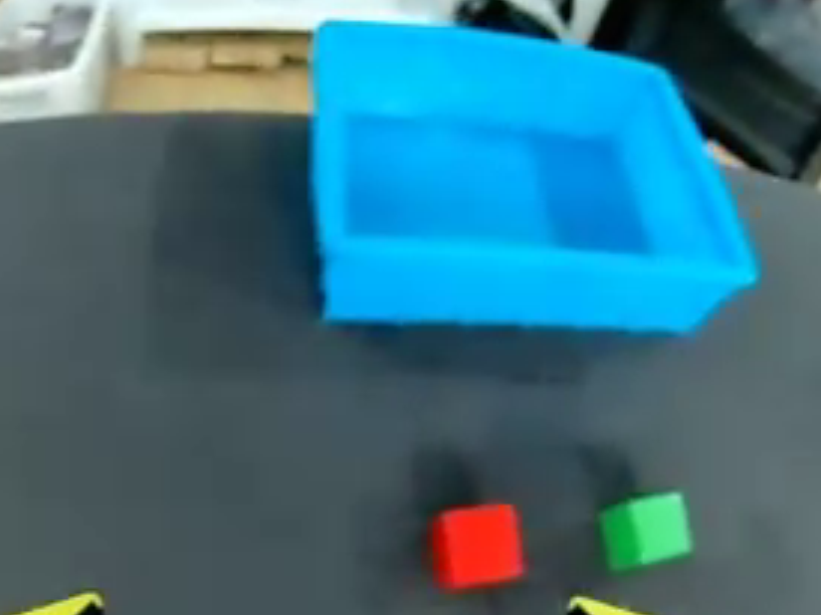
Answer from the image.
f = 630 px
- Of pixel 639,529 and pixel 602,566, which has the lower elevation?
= pixel 602,566
